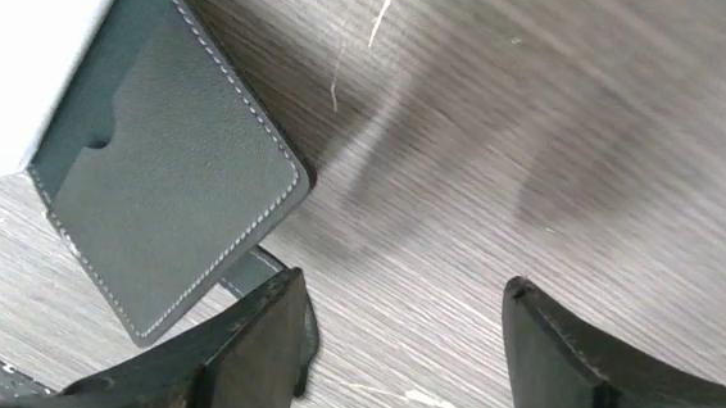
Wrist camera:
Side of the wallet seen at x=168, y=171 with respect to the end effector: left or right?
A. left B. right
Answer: A.
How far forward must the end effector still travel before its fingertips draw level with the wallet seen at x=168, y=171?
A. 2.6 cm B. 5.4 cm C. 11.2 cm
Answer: A.
